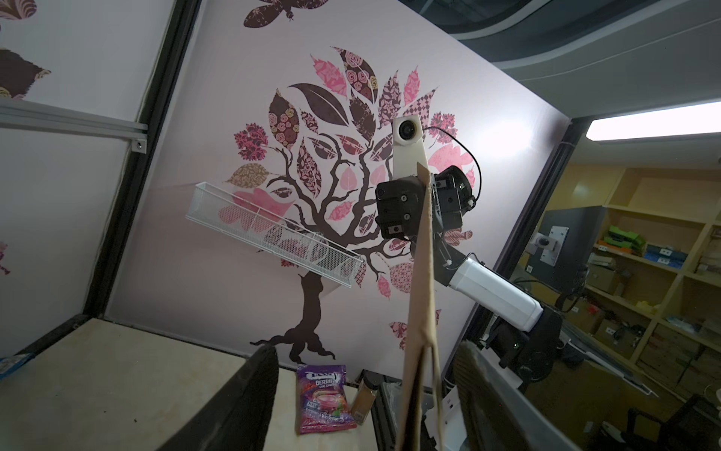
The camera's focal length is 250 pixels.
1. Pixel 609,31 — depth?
1739 mm.
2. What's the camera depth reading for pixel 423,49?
662 mm.
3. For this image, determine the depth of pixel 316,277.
733 mm.
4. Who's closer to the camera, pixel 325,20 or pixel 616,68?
Pixel 325,20.
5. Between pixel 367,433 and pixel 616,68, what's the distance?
2870 mm.
